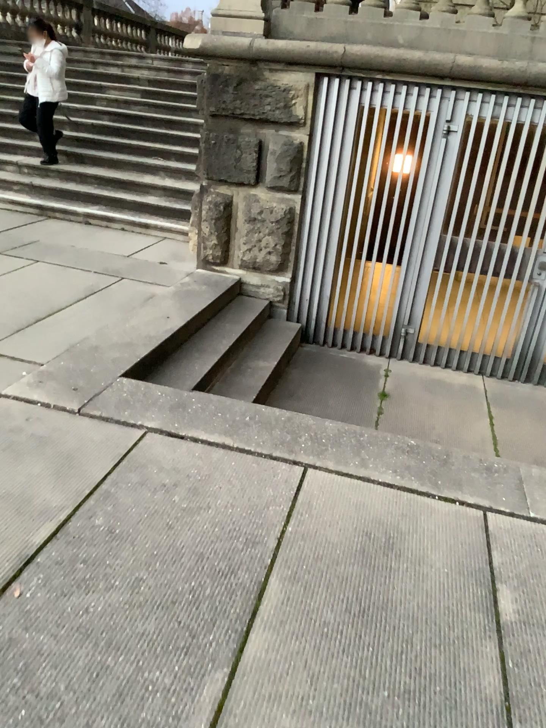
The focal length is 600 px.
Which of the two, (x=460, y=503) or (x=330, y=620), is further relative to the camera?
(x=460, y=503)

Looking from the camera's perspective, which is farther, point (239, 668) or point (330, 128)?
point (330, 128)

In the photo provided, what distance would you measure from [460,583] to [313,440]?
95 cm

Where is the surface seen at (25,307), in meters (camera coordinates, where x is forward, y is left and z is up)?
(4.02, 1.64, 0.33)

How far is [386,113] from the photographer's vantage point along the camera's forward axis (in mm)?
4531

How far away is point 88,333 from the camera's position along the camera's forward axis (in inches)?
146

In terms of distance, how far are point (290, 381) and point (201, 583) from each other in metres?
2.73

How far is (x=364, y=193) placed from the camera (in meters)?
4.76

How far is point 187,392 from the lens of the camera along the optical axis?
3.12m

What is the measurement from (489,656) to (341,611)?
45cm

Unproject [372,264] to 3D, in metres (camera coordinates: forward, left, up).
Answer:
(4.96, -0.83, 0.75)

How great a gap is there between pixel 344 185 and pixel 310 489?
3019 mm

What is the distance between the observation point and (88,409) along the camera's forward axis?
2852mm

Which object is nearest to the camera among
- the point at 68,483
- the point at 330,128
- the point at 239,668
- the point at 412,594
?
the point at 239,668

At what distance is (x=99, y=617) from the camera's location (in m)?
1.76

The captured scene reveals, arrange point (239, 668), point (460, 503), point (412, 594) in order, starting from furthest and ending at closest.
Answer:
point (460, 503) → point (412, 594) → point (239, 668)

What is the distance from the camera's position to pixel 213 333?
4.31 meters

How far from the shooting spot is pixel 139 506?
88.6 inches

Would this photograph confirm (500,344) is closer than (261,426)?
No

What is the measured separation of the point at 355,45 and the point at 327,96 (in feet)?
1.31

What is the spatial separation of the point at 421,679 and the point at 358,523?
67cm

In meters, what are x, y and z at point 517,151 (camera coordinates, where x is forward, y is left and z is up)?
(4.39, -1.79, 1.49)

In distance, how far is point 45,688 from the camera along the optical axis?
5.07 ft
